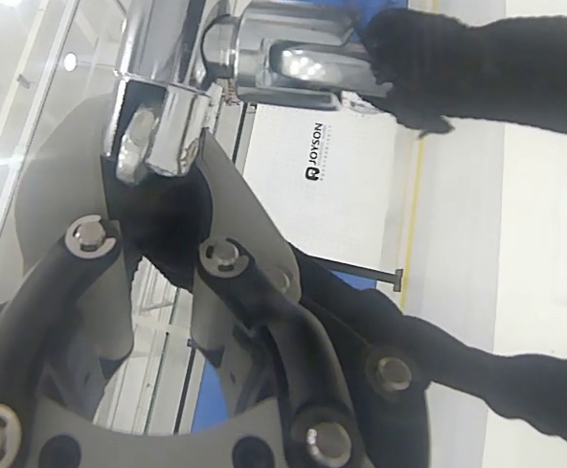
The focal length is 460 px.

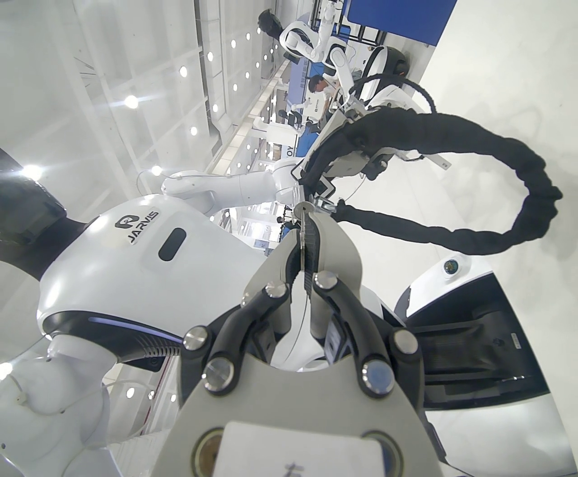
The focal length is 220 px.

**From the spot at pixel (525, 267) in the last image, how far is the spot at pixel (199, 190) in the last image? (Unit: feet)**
2.2 ft

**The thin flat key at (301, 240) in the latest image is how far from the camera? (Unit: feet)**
0.4 ft

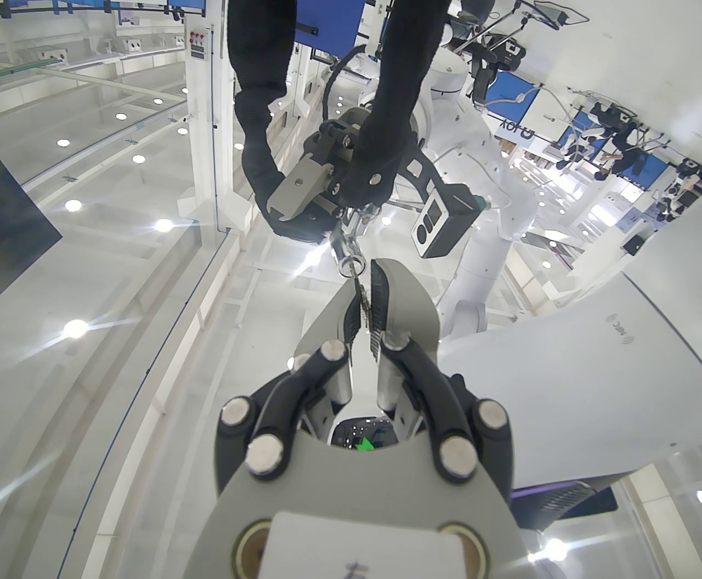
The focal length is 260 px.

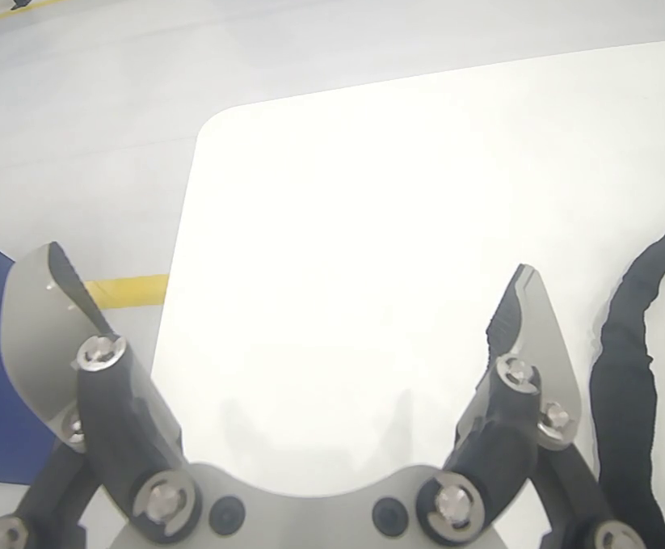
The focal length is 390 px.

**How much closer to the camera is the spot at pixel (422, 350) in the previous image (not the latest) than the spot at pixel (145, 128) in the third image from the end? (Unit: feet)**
11.4 ft

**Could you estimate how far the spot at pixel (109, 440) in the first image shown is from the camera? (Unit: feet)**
0.2 ft

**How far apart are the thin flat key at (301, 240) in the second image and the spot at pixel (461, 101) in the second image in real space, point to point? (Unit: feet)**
1.7 ft

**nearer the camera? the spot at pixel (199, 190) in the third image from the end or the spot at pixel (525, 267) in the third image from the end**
the spot at pixel (525, 267) in the third image from the end

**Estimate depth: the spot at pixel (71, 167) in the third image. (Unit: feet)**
12.7 ft

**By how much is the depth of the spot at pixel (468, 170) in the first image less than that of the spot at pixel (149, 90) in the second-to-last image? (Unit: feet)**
8.8 ft

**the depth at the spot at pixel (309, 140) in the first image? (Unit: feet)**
10.7 ft

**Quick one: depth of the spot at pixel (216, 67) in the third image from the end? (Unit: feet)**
15.8 ft

